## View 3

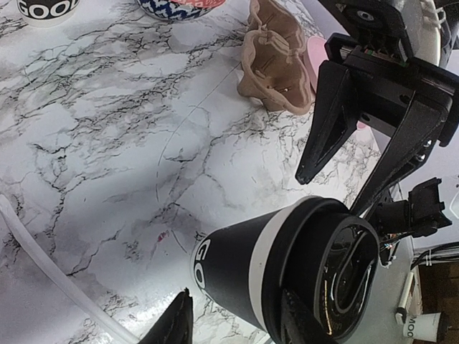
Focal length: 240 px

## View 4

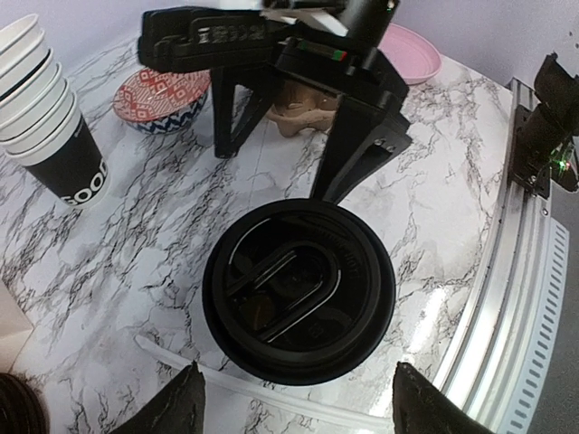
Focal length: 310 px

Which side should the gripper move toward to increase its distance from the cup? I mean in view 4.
Right
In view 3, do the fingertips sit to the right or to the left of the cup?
Right
